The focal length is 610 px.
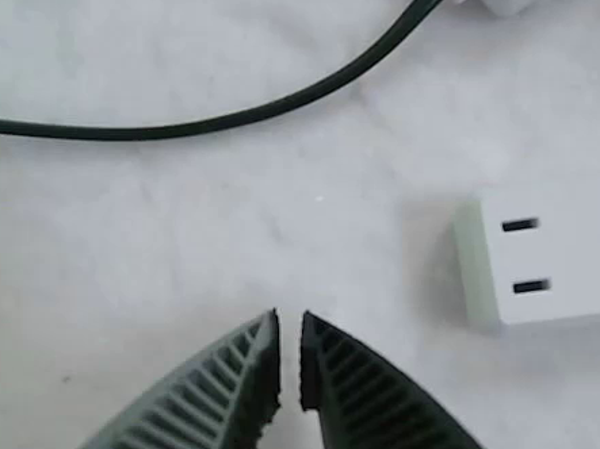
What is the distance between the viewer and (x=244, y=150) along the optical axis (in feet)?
0.533

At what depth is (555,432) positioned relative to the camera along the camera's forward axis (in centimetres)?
14.0

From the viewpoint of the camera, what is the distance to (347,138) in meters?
0.158

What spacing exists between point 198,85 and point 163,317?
0.206 feet

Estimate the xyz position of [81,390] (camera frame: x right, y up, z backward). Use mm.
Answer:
(-57, -43, -162)

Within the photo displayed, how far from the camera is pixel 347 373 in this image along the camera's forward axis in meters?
0.112

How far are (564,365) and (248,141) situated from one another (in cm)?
9.6

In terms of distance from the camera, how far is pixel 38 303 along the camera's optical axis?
0.167 meters

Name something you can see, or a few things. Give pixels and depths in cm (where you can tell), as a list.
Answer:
- dark cord [222, 122]
- white outlet socket [599, 250]: 13.2 cm

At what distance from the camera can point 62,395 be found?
16.2 centimetres

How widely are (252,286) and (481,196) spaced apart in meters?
0.061

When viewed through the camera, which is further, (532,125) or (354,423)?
(532,125)

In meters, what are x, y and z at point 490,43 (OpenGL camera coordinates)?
(0.049, 0.046, -0.156)

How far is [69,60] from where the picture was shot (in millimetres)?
175

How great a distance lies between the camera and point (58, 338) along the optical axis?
165 mm

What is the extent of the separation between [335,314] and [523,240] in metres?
0.049

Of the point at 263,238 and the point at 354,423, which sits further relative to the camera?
the point at 263,238

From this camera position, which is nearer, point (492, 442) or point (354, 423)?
point (354, 423)
